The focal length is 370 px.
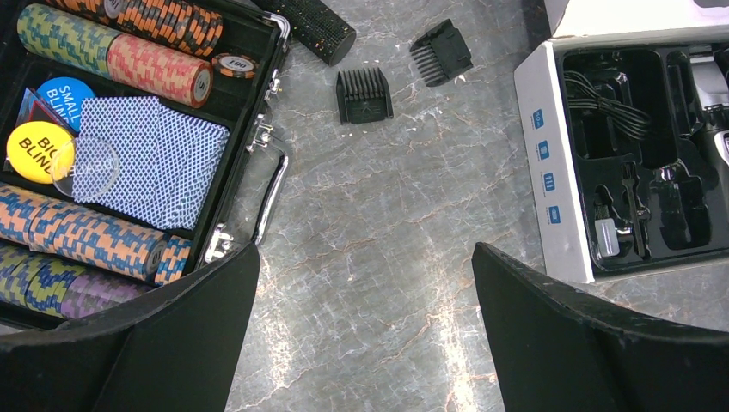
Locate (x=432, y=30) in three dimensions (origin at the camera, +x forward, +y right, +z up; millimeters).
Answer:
(348, 58, 167)

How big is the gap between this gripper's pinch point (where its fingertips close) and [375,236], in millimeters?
193

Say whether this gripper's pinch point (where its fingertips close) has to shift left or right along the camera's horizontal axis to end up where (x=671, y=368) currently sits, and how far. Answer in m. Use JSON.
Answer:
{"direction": "right", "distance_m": 0.045}

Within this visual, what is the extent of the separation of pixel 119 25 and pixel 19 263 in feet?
0.655

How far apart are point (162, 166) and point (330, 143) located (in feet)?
0.465

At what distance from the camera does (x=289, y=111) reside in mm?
343

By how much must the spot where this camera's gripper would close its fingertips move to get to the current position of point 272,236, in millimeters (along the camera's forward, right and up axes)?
(183, -85, -8)

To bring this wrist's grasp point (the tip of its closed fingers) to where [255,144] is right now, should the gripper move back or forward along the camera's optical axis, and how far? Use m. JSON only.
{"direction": "forward", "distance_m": 0.154}

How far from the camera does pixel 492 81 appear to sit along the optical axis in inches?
14.48

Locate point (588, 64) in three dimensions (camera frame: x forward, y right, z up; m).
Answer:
(0.344, 0.203, 0.133)

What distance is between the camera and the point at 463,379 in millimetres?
340

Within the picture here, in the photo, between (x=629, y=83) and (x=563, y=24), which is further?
(x=629, y=83)

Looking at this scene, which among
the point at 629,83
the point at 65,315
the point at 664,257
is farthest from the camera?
the point at 629,83

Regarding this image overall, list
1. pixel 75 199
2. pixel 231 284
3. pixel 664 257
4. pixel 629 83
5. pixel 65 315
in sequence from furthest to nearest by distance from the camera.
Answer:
pixel 629 83 → pixel 664 257 → pixel 75 199 → pixel 65 315 → pixel 231 284

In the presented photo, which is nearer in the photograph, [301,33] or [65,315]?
[65,315]

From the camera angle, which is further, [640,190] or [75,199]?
[640,190]

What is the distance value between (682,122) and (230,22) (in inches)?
16.21

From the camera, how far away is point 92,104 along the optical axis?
0.991 ft

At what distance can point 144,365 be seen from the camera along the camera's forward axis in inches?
2.86

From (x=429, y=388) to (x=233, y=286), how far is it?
0.275 m

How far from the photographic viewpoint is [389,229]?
34.4cm

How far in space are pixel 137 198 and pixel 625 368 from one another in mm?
329

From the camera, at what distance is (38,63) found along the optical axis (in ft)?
0.994

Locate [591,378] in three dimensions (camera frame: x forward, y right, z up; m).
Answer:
(0.071, 0.043, -0.033)

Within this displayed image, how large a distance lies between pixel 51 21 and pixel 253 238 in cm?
22.4

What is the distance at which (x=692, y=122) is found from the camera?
1.102 ft

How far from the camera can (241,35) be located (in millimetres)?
323
